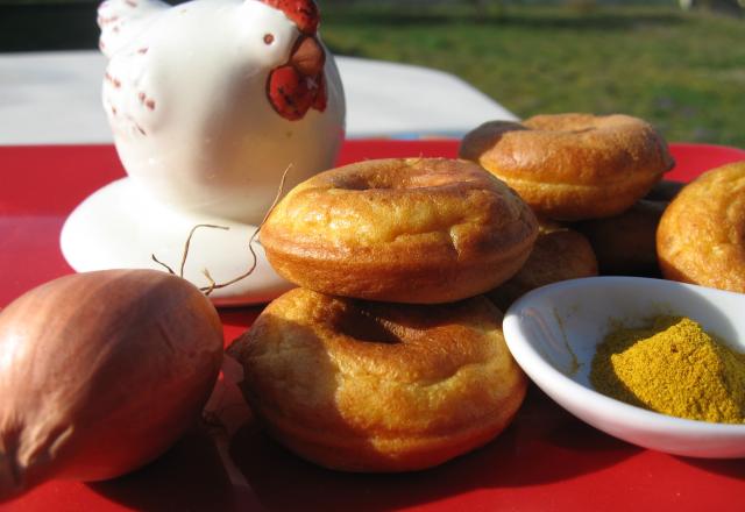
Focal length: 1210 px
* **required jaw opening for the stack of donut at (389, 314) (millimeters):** 65
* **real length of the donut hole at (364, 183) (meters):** 0.018
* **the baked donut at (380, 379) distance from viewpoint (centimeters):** 28.1
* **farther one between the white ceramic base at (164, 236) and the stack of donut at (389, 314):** white ceramic base
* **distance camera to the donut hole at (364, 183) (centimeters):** 31.5
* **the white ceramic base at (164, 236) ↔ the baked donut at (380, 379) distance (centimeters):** 11.6
